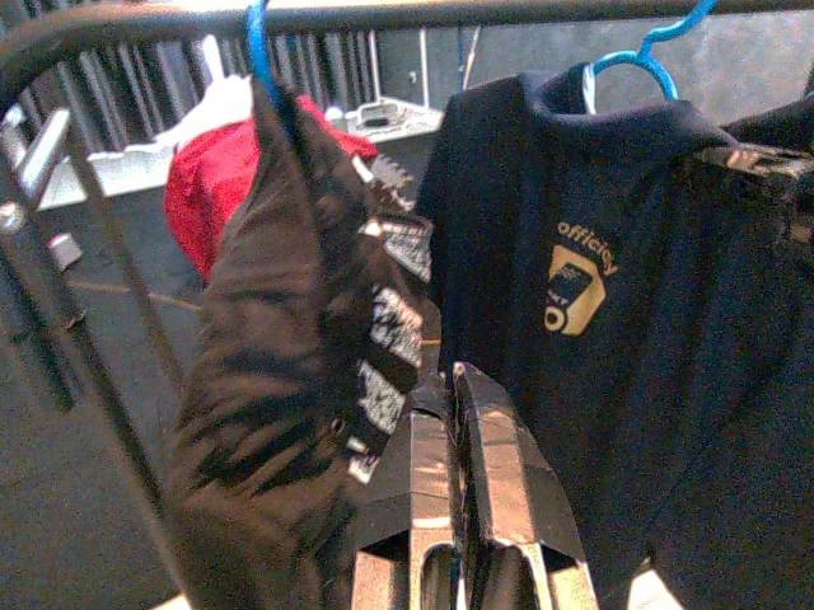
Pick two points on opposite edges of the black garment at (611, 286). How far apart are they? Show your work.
Physical size ≈ 30.8 cm
Edges: (478, 89), (716, 440)
Size in the image = √((716 − 478)² + (440 − 89)²) = 424 px
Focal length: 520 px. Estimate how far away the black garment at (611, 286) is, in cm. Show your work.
Depth = focal length × physical size ÷ size in the image = 520 × 30.8 ÷ 424 = 37.8 cm
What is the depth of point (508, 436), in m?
0.082
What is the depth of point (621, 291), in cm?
35.2
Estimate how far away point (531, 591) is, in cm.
6.5
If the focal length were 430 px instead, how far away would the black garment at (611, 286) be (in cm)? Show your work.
Depth = focal length × physical size ÷ size in the image = 430 × 30.8 ÷ 424 = 31.2 cm
